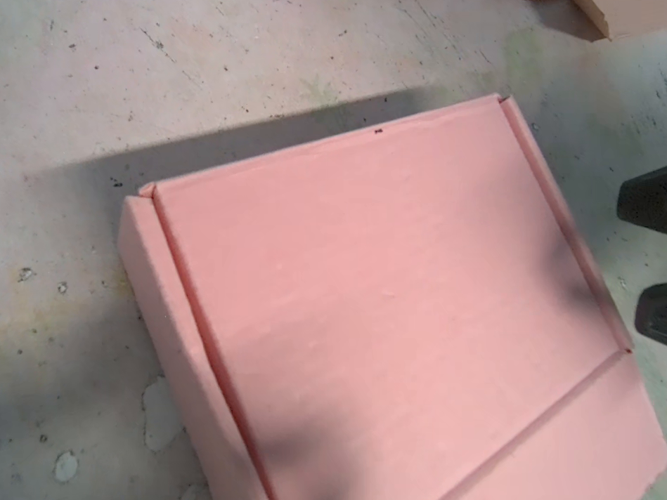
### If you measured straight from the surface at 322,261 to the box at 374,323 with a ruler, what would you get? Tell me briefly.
roughly 2.2 centimeters

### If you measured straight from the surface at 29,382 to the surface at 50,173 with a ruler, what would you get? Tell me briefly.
roughly 6.1 centimeters

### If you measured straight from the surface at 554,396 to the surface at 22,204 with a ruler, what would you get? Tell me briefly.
roughly 17.9 centimeters

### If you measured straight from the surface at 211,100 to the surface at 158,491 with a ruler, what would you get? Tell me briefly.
roughly 12.9 centimeters

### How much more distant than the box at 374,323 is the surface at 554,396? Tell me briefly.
That's about 2.8 centimeters.

